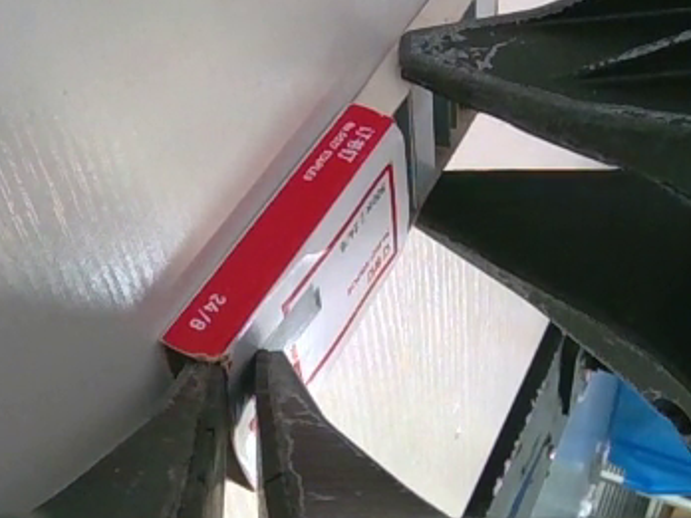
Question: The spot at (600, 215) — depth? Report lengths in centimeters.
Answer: Estimated at 20.2 cm.

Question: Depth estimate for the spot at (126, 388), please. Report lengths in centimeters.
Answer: Roughly 13.1 cm.

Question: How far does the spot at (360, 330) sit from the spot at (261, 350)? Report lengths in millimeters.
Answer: 80 mm

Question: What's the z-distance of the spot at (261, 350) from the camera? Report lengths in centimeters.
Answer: Looks like 14.1 cm.

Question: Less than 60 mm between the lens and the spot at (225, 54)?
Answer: No.

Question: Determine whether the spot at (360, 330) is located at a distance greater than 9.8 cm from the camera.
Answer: Yes.

